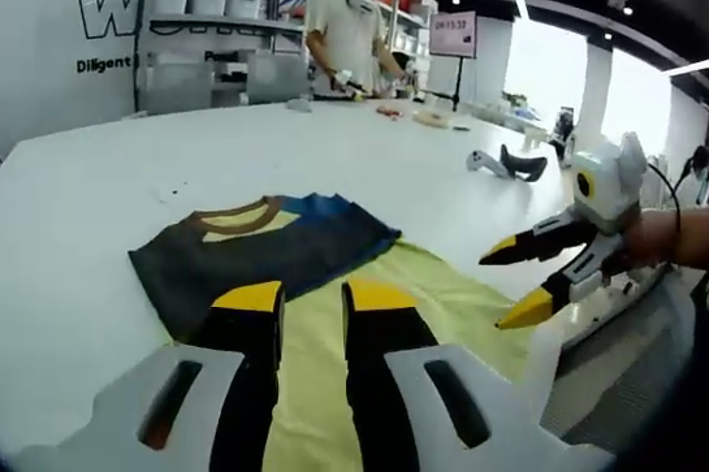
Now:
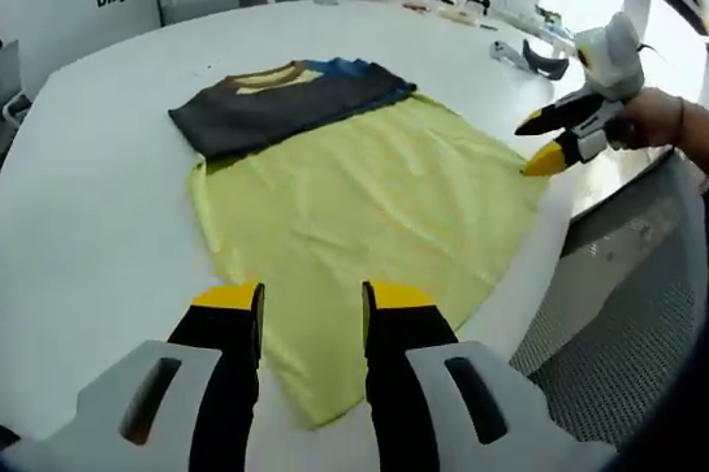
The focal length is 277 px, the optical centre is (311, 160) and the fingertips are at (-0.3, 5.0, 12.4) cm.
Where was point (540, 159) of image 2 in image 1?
[526, 311]
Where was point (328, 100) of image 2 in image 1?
[305, 259]
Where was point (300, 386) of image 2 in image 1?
out of view
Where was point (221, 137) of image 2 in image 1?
[187, 304]
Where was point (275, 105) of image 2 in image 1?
[247, 264]
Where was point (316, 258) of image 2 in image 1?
[304, 453]
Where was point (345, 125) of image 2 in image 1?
[324, 292]
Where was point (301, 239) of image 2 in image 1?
[286, 435]
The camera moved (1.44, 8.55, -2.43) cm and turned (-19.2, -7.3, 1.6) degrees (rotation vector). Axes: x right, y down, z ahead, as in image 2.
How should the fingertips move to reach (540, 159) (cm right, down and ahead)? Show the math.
Same point in image 1: (526, 311)
Lens distortion: too large to triangulate
Depth by eye ≈ 18.5 cm
Right of the camera ≈ 20.6 cm
Down from the camera ≈ -0.1 cm
From the fingertips = (right, down, depth) − fingertips = (20.6, -0.1, 18.5) − (-0.3, 5.0, 12.4) = (20.9, -5.1, 6.1) cm
Would the fingertips close on that exact spot? no
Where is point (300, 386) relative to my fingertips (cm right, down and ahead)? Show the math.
Same point in image 1: out of view, so can't triangulate
Depth by eye ≈ 12.5 cm
Right of the camera ≈ -0.7 cm
Down from the camera ≈ 13.6 cm
From the fingertips = (right, down, depth) − fingertips = (-0.7, 13.6, 12.5) − (-0.3, 5.0, 12.4) = (-0.4, 8.6, 0.1) cm
Would the fingertips close on that exact spot? no
